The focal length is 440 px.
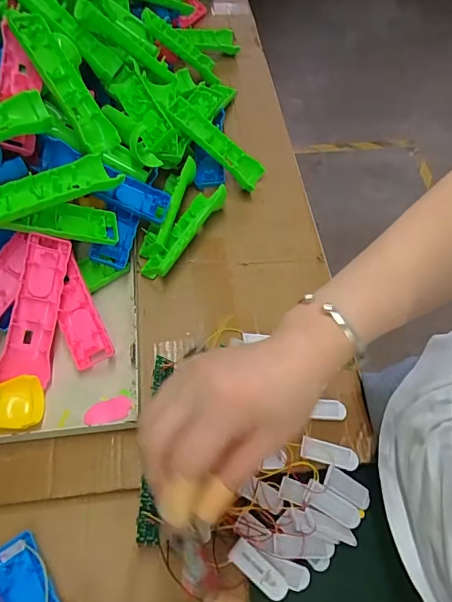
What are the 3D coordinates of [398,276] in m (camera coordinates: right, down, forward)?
(0.111, -0.016, 0.286)

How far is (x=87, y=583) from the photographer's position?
14.70 inches

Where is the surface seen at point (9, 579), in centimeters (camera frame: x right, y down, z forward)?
(-17.8, 22.9, 36.6)

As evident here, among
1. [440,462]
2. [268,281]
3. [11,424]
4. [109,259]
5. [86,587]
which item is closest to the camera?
[440,462]

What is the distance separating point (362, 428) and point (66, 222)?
37.9 cm

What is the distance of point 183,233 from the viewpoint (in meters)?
0.532

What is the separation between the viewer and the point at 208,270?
1.815 ft

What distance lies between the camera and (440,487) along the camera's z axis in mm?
326

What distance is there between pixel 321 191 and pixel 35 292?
1.381 metres

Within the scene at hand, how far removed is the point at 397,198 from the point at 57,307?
1493mm

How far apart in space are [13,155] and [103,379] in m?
0.246

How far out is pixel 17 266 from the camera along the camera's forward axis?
457 mm

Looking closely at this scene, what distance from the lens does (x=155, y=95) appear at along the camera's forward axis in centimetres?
62.6

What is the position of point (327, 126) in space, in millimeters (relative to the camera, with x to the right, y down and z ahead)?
(425, -730, 1845)

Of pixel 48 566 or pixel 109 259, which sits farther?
pixel 109 259

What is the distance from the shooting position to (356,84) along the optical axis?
1.828m

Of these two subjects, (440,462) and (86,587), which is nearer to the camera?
(440,462)

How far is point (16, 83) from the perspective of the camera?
1.527 feet

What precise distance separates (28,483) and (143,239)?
0.955 ft

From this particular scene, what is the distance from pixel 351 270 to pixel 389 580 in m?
0.342

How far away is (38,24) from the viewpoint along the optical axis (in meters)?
0.462

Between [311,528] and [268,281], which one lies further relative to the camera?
[268,281]

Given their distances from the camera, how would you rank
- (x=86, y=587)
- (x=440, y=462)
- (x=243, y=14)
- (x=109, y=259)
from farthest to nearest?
(x=243, y=14)
(x=109, y=259)
(x=86, y=587)
(x=440, y=462)
